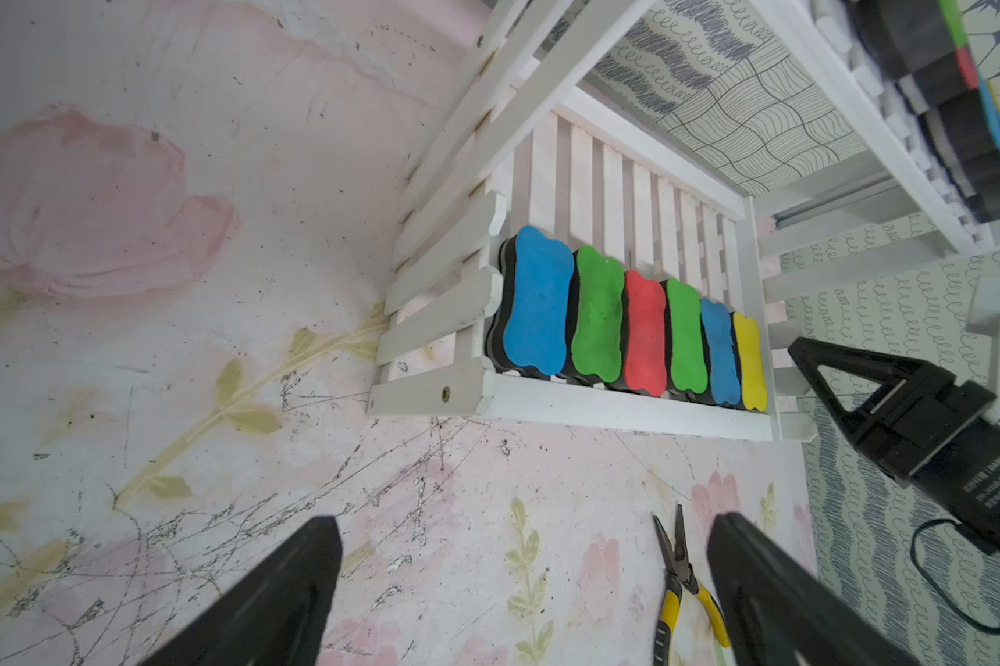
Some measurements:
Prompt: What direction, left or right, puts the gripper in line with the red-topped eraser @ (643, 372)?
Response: right

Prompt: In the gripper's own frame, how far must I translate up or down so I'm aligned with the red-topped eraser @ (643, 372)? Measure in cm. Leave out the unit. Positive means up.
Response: -4.4

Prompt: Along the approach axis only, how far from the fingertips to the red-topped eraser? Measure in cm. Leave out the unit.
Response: 13.0

